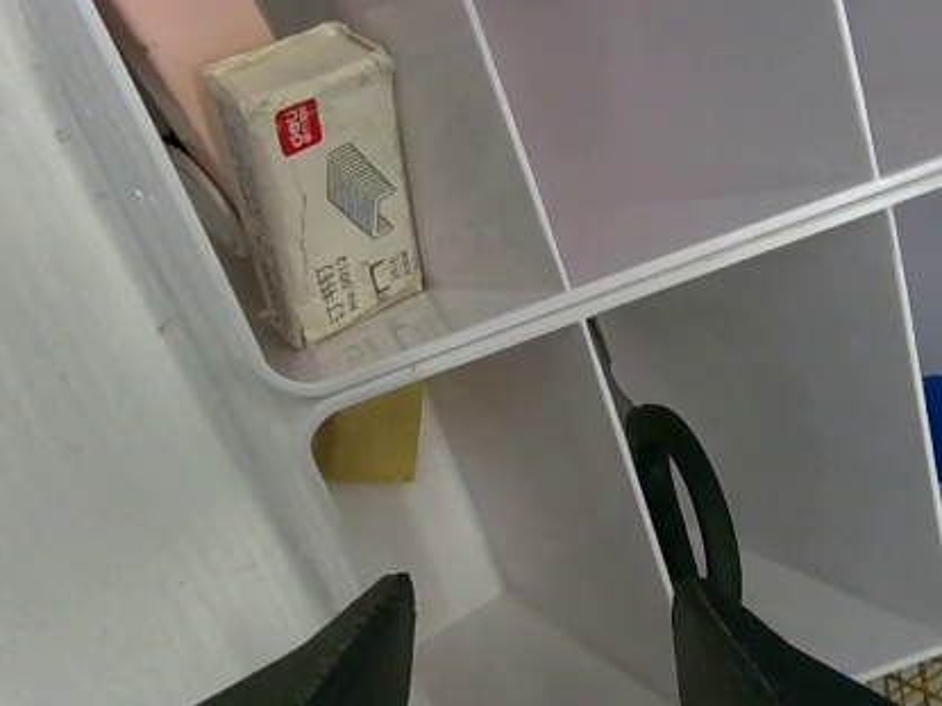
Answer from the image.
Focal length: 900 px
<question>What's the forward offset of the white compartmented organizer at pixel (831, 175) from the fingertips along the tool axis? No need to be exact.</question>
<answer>roughly 6 centimetres</answer>
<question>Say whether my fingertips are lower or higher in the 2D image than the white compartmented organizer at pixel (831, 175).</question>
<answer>lower</answer>
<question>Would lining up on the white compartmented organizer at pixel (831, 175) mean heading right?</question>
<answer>yes</answer>
